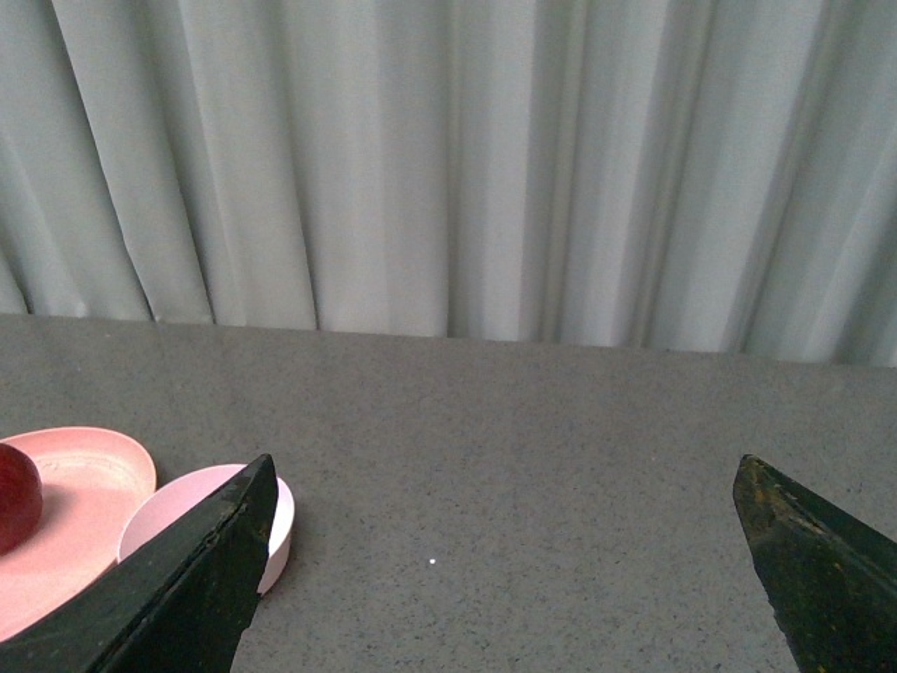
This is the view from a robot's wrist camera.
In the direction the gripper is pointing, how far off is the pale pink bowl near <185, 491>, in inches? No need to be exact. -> 10 in
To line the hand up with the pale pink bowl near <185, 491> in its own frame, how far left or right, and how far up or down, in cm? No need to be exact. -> left 22 cm, down 25 cm
